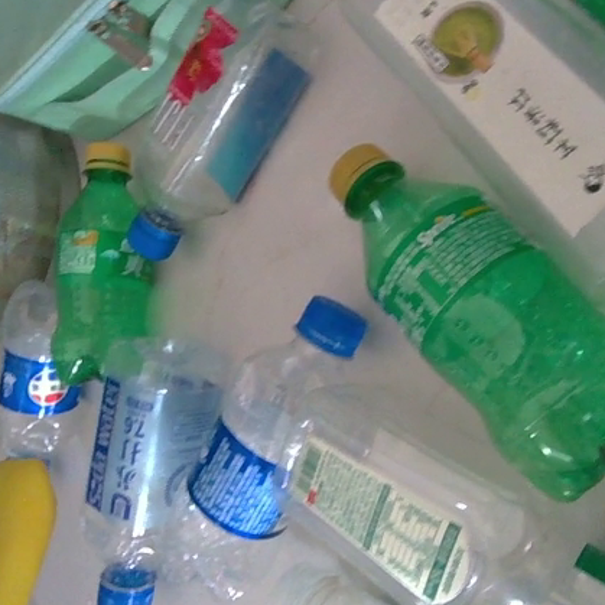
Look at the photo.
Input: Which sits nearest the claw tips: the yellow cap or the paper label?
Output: the paper label
